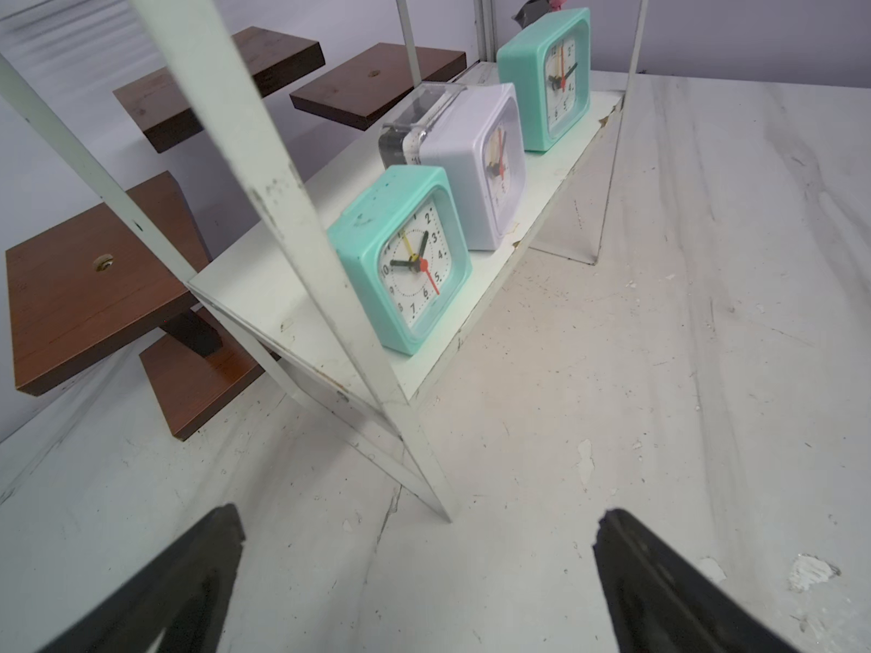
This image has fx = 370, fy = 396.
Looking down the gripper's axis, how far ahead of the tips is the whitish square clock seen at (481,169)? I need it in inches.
Approx. 4.7 inches

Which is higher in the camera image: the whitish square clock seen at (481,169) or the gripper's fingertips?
The whitish square clock seen at (481,169)

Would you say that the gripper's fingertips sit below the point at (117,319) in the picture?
Yes

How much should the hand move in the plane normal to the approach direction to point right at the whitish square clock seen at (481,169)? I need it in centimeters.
2.7 centimeters right, 7.0 centimeters up

